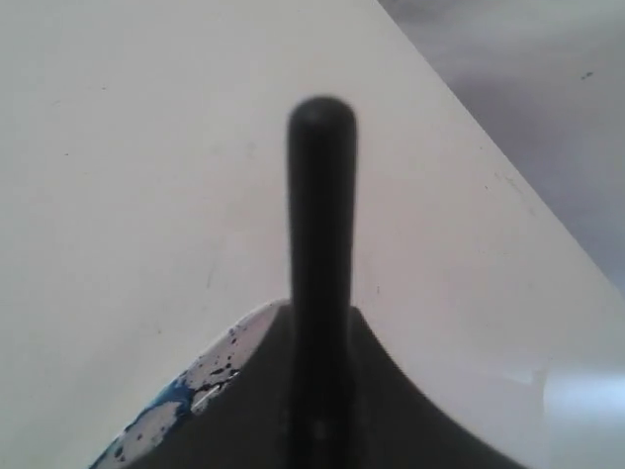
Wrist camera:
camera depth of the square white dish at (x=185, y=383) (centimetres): 25
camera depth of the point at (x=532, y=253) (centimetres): 55
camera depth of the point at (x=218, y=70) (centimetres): 33
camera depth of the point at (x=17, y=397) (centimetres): 21
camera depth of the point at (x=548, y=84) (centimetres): 54
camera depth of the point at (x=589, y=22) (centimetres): 48
